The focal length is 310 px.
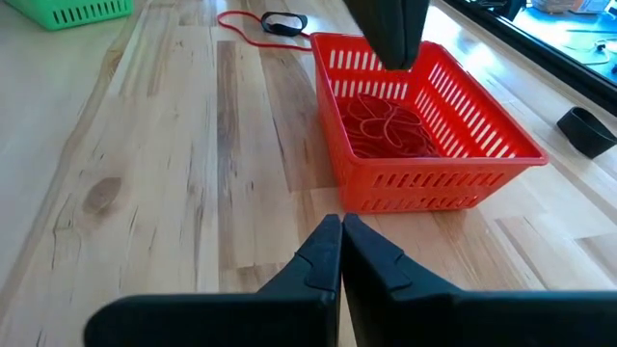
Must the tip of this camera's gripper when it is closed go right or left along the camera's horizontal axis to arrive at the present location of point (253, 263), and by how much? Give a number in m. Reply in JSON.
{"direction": "left", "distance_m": 0.043}

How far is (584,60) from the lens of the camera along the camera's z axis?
9.145 ft

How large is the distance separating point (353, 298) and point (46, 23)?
39.5cm

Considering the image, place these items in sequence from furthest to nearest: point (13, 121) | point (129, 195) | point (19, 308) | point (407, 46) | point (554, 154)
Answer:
1. point (554, 154)
2. point (13, 121)
3. point (129, 195)
4. point (19, 308)
5. point (407, 46)

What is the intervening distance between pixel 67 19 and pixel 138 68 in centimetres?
11.0

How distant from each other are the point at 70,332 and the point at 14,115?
0.590 feet

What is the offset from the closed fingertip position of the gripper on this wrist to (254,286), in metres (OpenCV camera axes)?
(-0.041, 0.038, 0.046)

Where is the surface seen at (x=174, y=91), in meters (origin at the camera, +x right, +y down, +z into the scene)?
(-0.121, -0.071, 0.267)

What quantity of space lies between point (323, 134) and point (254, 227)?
0.335ft

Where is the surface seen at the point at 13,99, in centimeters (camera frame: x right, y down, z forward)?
(-22.7, -5.6, 23.4)

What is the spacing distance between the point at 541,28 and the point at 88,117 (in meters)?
4.203

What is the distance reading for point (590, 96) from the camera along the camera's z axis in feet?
1.158

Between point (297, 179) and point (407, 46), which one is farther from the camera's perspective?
point (297, 179)

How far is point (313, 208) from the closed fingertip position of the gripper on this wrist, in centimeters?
8.7

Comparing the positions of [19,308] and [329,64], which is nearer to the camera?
[19,308]

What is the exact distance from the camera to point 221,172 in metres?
0.207

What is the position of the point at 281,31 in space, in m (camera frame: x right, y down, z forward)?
(-0.040, -0.173, 0.379)

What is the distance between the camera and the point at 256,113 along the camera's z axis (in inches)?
10.18

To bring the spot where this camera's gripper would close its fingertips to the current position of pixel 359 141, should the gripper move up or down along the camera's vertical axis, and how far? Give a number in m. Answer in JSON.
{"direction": "up", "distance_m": 0.044}

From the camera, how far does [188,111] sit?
0.250 m

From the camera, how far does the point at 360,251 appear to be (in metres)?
0.076

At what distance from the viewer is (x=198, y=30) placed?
359mm

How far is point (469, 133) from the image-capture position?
219mm

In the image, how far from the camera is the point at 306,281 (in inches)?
2.38

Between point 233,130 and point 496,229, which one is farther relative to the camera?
point 233,130

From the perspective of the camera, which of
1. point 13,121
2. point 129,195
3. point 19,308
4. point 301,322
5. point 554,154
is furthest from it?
point 554,154

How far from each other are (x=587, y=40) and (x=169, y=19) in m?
4.186
